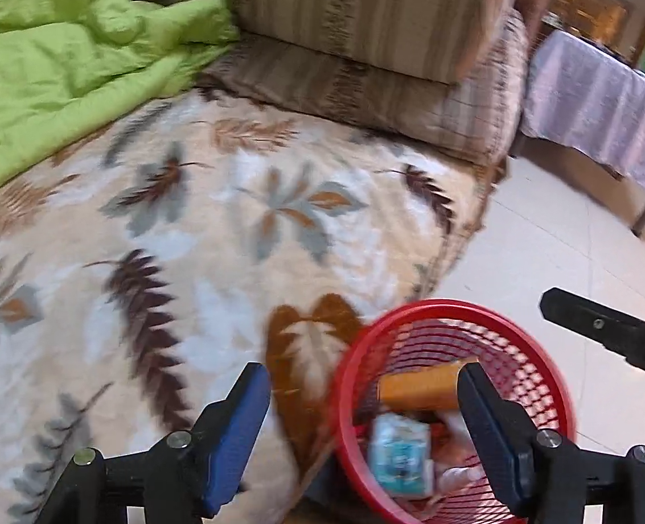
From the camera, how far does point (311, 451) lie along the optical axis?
0.758ft

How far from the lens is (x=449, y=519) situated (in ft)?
0.764

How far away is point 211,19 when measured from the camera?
53.0 cm

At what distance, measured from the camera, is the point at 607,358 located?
0.770m

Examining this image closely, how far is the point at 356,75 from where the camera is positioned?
0.526m

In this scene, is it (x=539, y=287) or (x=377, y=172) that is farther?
(x=539, y=287)

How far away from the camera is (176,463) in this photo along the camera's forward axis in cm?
6.7

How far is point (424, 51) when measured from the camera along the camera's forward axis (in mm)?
425

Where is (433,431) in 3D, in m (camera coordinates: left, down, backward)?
(-0.107, 0.169, -0.306)

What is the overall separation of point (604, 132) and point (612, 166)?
0.189 meters

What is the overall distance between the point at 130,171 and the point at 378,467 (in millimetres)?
446

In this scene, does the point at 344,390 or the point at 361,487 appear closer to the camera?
the point at 361,487

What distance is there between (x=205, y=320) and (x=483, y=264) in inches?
36.27

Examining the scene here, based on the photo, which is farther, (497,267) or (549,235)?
(549,235)

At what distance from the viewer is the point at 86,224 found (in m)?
0.329

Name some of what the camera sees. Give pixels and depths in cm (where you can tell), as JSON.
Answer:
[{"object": "lilac cloth", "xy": [612, 127], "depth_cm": 115.7}, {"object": "leaf-patterned blanket", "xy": [168, 252], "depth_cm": 31.1}, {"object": "teal packet", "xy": [401, 454], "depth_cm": 26.9}, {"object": "green quilt", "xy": [25, 87]}, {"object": "red mesh basket", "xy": [424, 306]}, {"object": "orange box", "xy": [421, 388], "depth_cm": 29.1}]

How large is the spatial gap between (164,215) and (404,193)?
0.282 metres

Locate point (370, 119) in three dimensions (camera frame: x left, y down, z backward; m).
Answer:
(-0.071, -0.226, -0.516)
